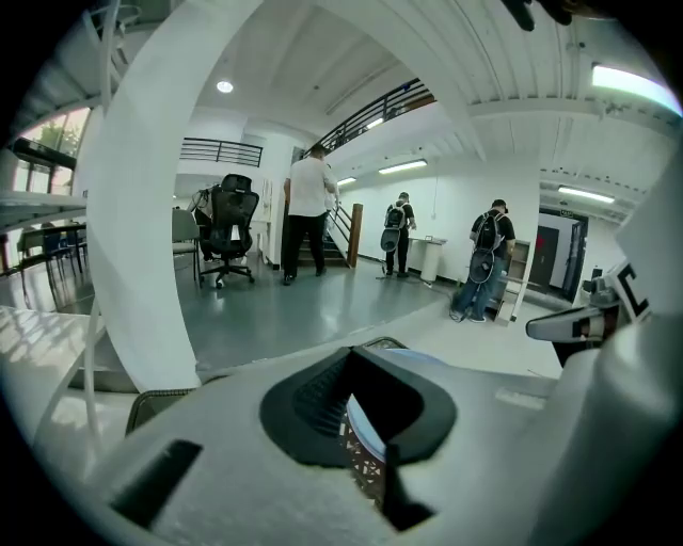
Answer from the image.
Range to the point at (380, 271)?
3.16 m

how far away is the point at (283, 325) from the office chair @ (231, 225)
1.17 m

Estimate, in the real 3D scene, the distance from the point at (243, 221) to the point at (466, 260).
3.50 m

